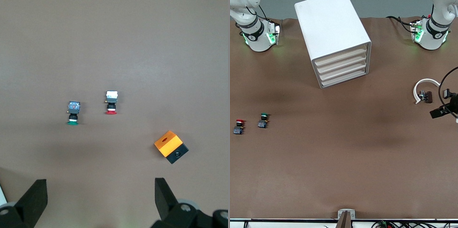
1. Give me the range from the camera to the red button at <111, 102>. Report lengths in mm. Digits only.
613
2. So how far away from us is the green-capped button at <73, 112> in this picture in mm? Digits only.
608
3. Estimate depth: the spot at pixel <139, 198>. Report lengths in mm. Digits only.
673
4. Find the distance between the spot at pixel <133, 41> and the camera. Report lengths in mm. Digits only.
605
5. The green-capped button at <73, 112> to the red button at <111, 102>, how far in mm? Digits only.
130
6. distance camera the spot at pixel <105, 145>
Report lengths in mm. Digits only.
649
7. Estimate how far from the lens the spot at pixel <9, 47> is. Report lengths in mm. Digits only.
610
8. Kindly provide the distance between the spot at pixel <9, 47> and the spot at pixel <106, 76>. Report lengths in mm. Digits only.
339
